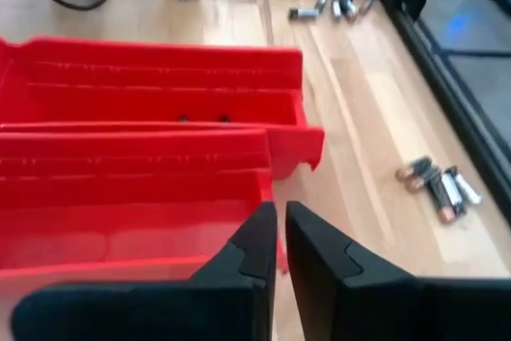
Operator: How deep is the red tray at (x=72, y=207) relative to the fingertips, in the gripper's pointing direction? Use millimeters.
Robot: 168 millimeters
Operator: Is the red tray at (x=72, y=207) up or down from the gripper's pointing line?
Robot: down
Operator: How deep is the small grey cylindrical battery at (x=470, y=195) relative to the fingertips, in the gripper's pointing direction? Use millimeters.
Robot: 228 millimeters
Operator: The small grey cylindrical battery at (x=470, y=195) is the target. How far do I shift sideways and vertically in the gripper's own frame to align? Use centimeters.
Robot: right by 24.2 centimeters and down by 10.4 centimeters
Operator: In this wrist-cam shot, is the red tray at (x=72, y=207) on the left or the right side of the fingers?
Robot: left
